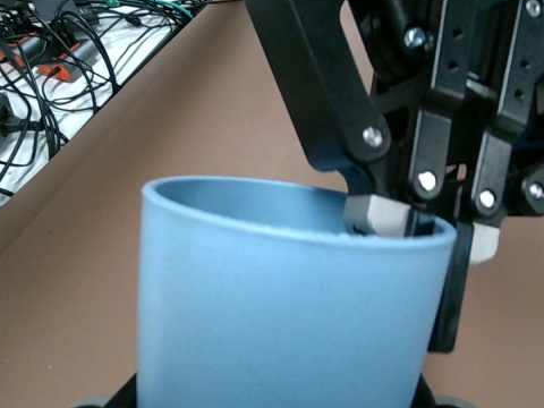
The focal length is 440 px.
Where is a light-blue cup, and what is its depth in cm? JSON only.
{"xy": [287, 324], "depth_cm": 8.5}
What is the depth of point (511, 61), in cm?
14.7
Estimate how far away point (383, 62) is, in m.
0.144
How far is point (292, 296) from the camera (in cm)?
8.4
